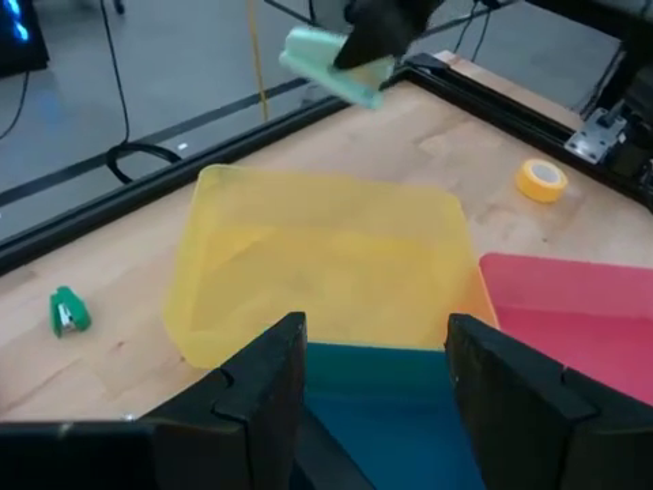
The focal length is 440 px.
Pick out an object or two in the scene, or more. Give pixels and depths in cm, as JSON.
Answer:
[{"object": "stapler", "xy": [329, 66], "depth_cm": 45.6}]

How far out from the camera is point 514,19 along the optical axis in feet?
11.370

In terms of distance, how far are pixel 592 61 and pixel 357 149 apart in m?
3.318

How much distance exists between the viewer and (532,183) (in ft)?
1.862

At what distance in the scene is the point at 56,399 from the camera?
0.318 m

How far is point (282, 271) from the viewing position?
0.430m

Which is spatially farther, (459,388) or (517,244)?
(517,244)

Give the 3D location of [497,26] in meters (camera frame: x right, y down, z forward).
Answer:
(1.287, -1.644, 3.290)

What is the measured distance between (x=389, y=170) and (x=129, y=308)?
349 mm

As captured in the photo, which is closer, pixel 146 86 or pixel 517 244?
pixel 517 244

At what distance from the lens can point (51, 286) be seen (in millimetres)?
380

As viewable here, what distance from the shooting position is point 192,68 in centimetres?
231.7

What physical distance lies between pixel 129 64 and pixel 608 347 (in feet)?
7.994

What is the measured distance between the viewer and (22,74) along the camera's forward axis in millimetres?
2054

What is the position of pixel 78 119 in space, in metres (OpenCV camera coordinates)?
(-1.053, -0.534, 1.877)

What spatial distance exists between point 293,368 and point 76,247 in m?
0.398

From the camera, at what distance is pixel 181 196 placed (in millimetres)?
478

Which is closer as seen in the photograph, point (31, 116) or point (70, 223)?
point (70, 223)
